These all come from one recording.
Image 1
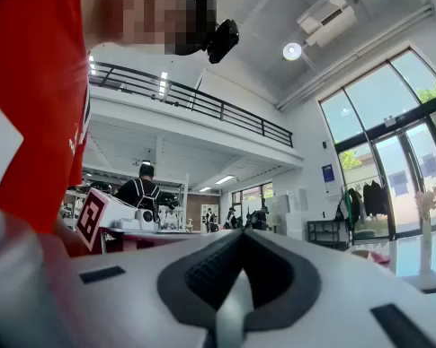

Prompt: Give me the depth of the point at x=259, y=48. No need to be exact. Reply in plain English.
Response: The depth at the point at x=259, y=48 is 3.1 metres.

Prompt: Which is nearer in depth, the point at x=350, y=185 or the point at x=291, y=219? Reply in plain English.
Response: Of the two, the point at x=350, y=185 and the point at x=291, y=219, the one nearest the camera is the point at x=350, y=185.

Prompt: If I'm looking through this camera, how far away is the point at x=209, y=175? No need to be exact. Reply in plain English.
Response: In camera coordinates, the point at x=209, y=175 has a depth of 5.3 metres.

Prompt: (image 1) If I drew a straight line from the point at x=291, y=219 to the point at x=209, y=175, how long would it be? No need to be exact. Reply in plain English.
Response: From the point at x=291, y=219 to the point at x=209, y=175 it is 3.3 metres.

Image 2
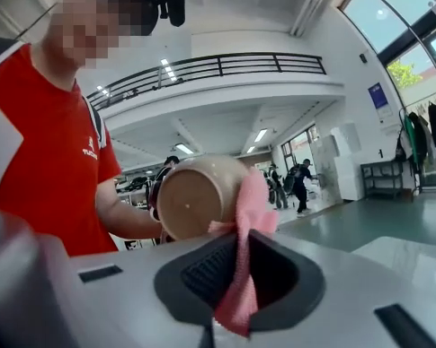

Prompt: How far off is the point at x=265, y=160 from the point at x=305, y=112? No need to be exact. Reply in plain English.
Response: The distance separating the point at x=305, y=112 and the point at x=265, y=160 is roughly 2.6 metres.

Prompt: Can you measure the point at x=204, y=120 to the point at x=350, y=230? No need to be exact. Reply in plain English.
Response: Between the point at x=204, y=120 and the point at x=350, y=230, the distance is 3.7 metres.

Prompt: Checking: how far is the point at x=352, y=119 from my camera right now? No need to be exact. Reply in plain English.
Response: The point at x=352, y=119 has a depth from the camera of 1.9 metres.

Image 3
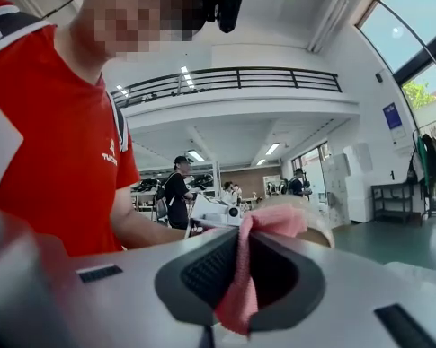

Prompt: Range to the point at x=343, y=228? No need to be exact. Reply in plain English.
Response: The point at x=343, y=228 lies at roughly 2.1 metres from the camera.

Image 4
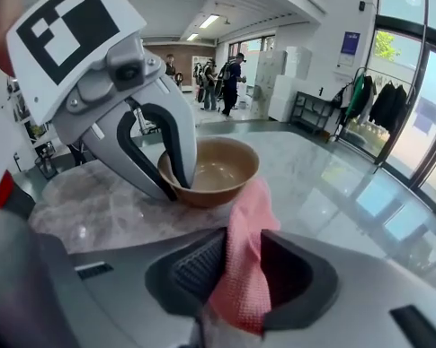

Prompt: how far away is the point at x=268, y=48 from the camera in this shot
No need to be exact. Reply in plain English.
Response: The range from the camera to the point at x=268, y=48 is 3.0 metres.

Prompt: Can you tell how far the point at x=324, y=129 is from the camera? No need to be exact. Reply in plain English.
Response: The point at x=324, y=129 lies at roughly 2.1 metres from the camera.

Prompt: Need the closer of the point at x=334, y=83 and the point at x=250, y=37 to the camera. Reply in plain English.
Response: Looking at the point at x=334, y=83 and the point at x=250, y=37, the camera sits closer to the point at x=334, y=83.

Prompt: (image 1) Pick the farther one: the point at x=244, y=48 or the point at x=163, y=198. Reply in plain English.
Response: In terms of distance to the camera, between the point at x=244, y=48 and the point at x=163, y=198 the larger belongs to the point at x=244, y=48.

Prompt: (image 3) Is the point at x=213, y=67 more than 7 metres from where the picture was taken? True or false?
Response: false

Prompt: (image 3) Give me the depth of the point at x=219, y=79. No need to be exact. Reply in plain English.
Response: The point at x=219, y=79 is at a depth of 2.6 metres.

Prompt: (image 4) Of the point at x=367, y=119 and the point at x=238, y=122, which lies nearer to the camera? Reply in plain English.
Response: When the point at x=367, y=119 and the point at x=238, y=122 are compared by distance to the camera, the closer is the point at x=367, y=119.

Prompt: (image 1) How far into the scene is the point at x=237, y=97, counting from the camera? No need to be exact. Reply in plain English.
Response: The range from the camera to the point at x=237, y=97 is 3.7 metres.

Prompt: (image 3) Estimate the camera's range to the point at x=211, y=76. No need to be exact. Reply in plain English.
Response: The depth at the point at x=211, y=76 is 2.7 metres.

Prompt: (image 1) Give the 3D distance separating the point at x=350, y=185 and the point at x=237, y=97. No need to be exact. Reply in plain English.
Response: From the point at x=350, y=185 to the point at x=237, y=97 it is 4.0 metres.

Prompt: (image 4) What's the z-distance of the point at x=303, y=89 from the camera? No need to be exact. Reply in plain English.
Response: The distance from the camera to the point at x=303, y=89 is 2.2 metres.

